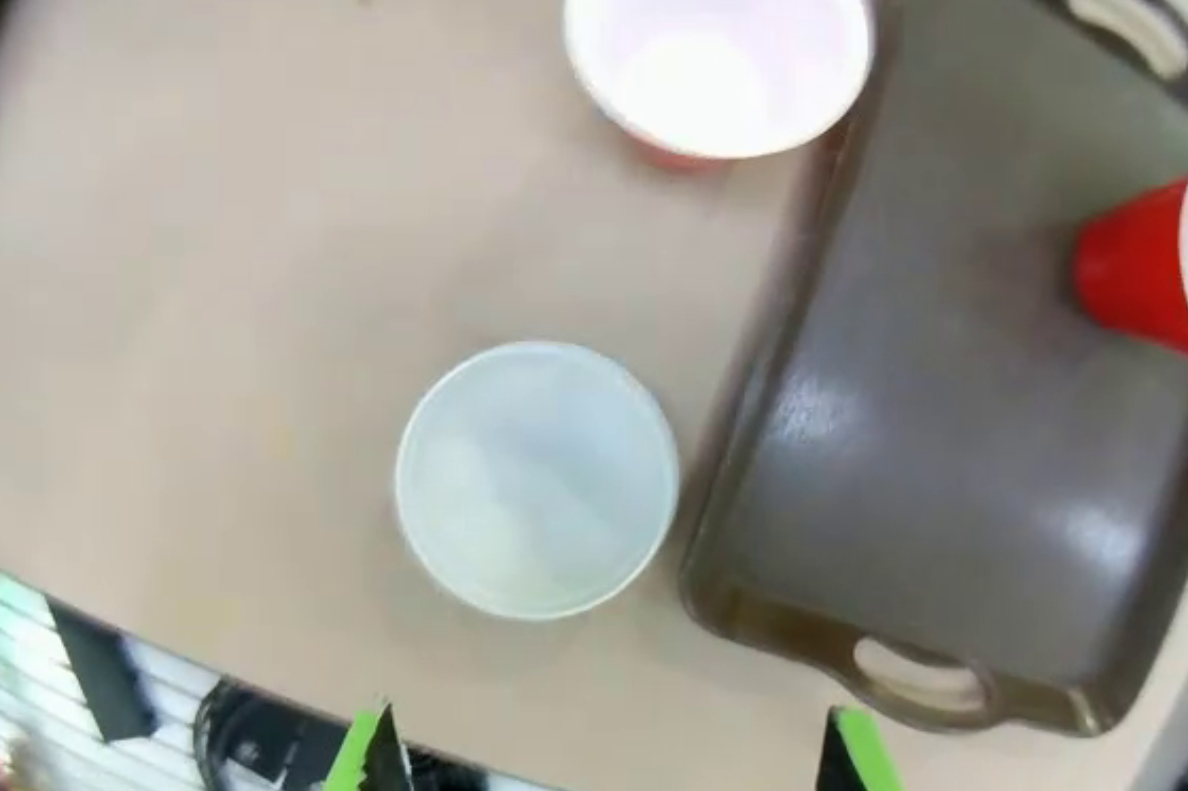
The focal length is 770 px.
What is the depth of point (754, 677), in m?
0.38
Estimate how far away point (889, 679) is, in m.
0.37
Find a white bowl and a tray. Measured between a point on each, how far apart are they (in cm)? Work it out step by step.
White bowl: at (537, 478), depth ≈ 34.8 cm
Tray: at (962, 495), depth ≈ 35.2 cm
Gap across the image ≈ 20.7 cm
Depth gap = 35.2 - 34.8 = 0.4 cm
Straight-line distance = √(gap across the image² + depth gap²) = √(20.7² + 0.4²) = 20.7 cm
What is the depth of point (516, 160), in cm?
31.6
